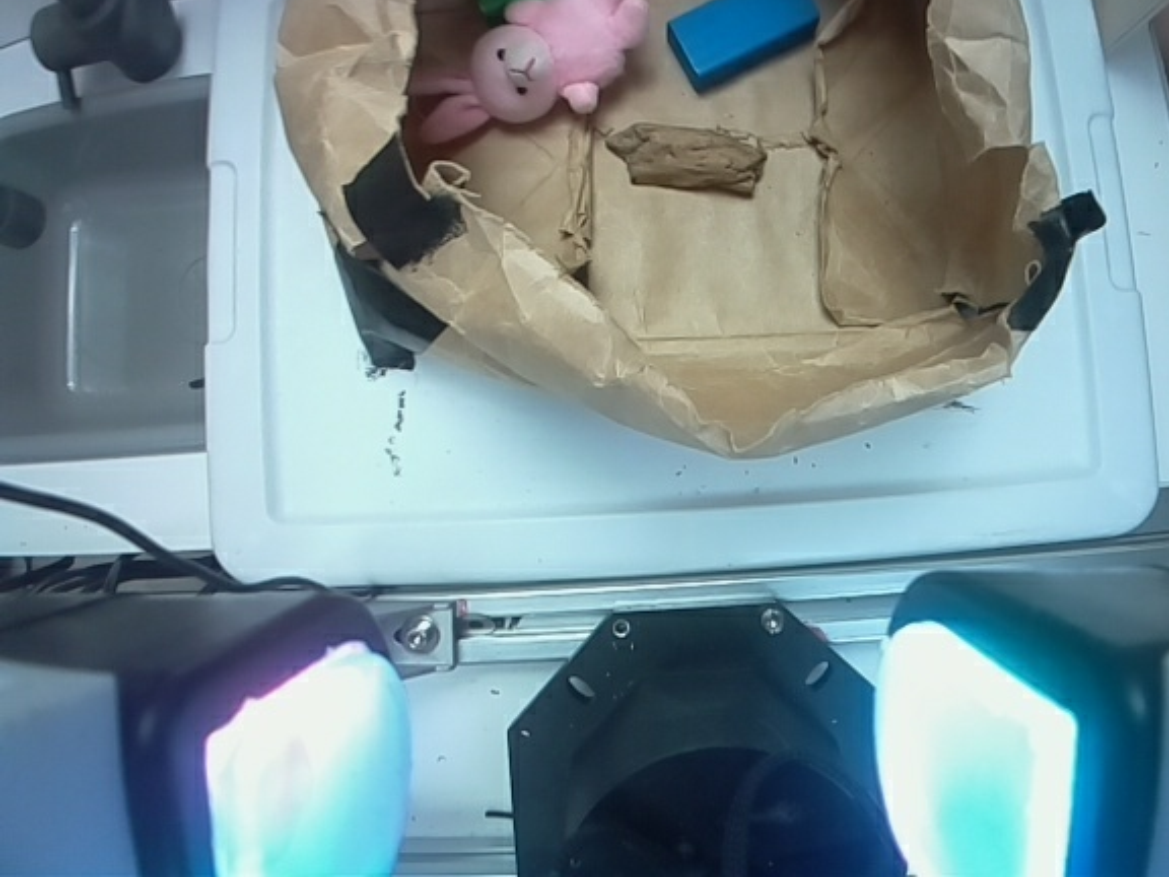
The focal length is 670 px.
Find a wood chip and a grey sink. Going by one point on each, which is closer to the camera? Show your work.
Wood chip: pixel (686, 157), depth ~ 28.6 cm
Grey sink: pixel (102, 271), depth ~ 31.7 cm
Comparison: 28.6 < 31.7
Closer: wood chip
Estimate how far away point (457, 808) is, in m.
0.270
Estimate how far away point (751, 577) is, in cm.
27.5
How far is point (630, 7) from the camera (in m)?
0.260
